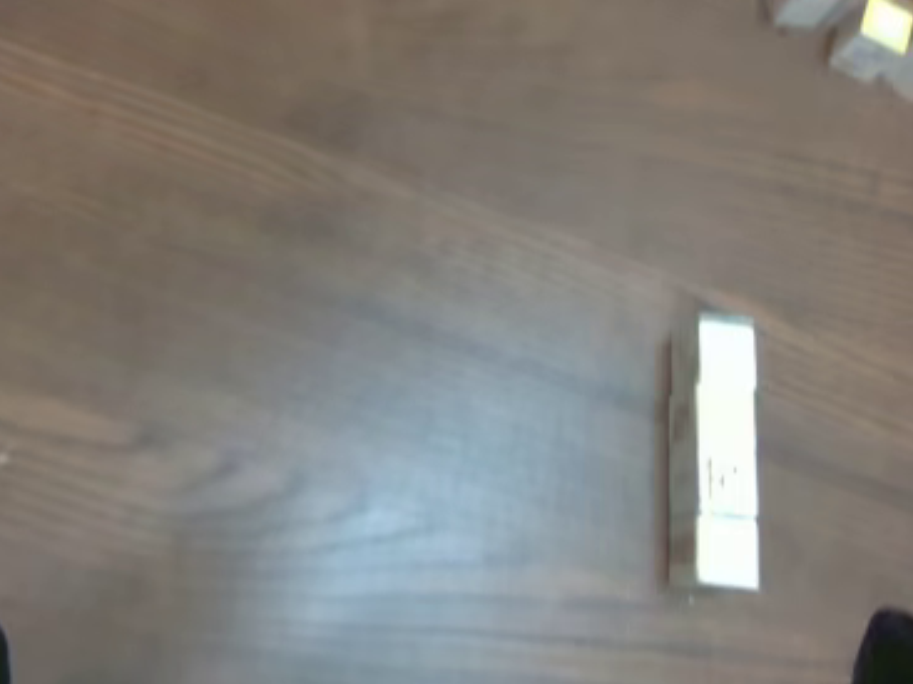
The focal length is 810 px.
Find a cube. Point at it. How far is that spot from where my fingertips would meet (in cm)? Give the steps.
Where the fingertips would meet: at (411, 653), depth ≈ 9.5 cm
Cube: at (876, 31), depth ≈ 45.7 cm
Forward = object depth - fingertip depth = 45.7 - 9.5 = 36.2 cm
Right of the fingertips ≈ 26.2 cm
Down from the fingertips ≈ -22.6 cm
Total distance = √(forward² + right² + down²) = √(36.2² + 26.2² + (-22.6)²) = 50.1 cm
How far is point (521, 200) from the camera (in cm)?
41.9
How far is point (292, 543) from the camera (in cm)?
35.3
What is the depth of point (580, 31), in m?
0.45
